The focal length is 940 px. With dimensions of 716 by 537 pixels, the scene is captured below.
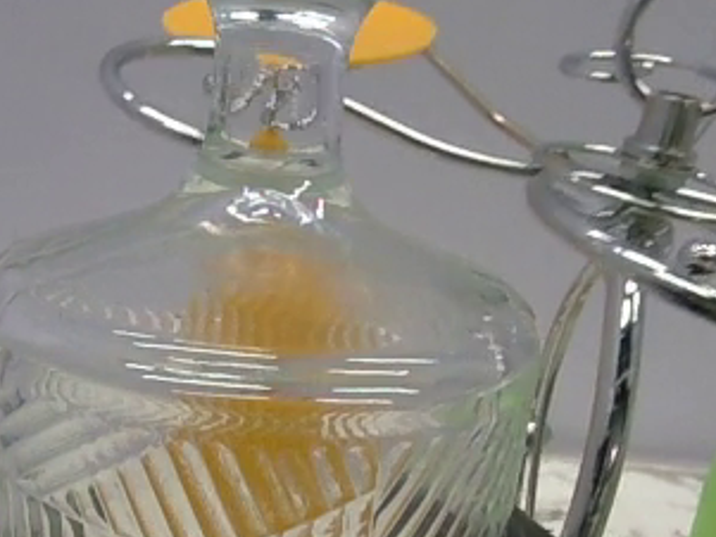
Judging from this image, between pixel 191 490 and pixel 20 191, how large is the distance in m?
0.585

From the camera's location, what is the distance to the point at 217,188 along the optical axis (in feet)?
0.336

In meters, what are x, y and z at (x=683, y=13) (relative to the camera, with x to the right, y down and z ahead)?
(0.204, -0.159, 0.630)

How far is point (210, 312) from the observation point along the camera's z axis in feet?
0.297

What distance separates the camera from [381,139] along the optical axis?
0.641 meters

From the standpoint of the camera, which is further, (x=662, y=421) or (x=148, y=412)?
(x=662, y=421)

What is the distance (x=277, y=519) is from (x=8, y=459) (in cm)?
2.9

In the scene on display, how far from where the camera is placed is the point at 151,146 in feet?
2.052

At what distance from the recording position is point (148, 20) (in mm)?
595

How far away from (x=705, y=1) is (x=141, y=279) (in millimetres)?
609

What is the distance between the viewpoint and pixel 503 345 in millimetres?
103

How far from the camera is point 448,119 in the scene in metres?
0.641

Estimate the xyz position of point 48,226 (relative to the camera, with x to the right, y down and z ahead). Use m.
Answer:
(-0.214, -0.029, 0.638)

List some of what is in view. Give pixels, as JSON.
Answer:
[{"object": "silver wire rack", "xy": [636, 210]}]

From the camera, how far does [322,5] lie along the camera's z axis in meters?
0.099

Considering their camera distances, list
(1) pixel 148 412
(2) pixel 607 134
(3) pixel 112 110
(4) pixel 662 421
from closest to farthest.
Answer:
(1) pixel 148 412 < (3) pixel 112 110 < (2) pixel 607 134 < (4) pixel 662 421

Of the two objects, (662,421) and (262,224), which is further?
(662,421)
